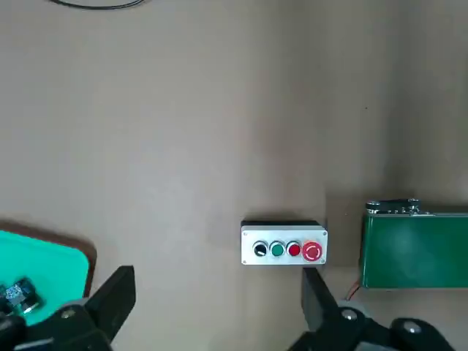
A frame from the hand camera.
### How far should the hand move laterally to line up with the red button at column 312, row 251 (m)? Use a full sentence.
With respect to the gripper tips, the lateral displacement of the red button at column 312, row 251 is 0.151 m right.

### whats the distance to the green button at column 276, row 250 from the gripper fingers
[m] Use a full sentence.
The Euclidean distance from the gripper fingertips to the green button at column 276, row 250 is 0.415 m.

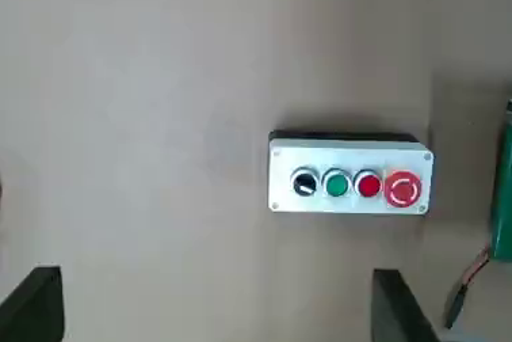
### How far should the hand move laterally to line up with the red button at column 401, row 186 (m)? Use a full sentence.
With respect to the gripper tips, the lateral displacement of the red button at column 401, row 186 is 0.158 m right.

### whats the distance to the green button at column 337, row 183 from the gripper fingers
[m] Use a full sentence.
The Euclidean distance from the gripper fingertips to the green button at column 337, row 183 is 0.401 m.

